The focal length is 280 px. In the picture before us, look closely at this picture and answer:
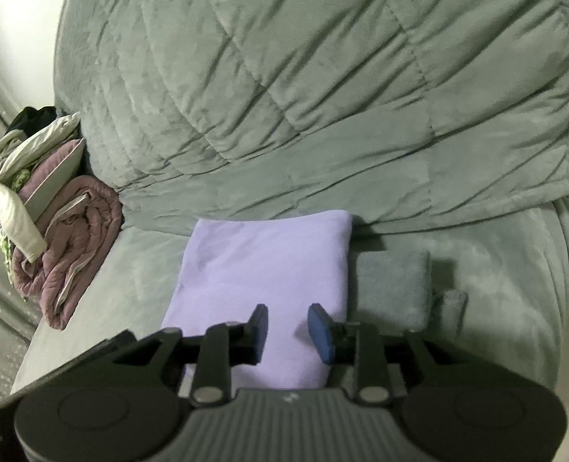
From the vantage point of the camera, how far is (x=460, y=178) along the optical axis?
0.568ft

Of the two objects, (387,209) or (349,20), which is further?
(387,209)

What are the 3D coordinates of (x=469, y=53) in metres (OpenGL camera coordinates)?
(0.120, 0.120, -0.128)

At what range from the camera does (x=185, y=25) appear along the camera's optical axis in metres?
0.228

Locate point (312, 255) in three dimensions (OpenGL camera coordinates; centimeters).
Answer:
(2.2, -1.9, -21.3)

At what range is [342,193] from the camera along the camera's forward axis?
0.246m

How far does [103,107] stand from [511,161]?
2.351ft

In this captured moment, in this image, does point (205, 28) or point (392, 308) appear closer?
point (392, 308)

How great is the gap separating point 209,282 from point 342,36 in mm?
246

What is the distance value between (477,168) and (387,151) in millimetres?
74

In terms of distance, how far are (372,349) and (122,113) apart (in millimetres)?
571

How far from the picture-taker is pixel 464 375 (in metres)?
0.053

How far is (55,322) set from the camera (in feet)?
2.273

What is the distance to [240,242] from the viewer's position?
273 mm

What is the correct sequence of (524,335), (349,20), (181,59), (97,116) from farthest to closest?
(97,116) → (181,59) → (349,20) → (524,335)

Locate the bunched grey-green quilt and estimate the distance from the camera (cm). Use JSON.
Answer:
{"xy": [322, 118], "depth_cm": 23.8}

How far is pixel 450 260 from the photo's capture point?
0.186 meters

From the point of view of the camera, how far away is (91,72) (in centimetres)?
45.9
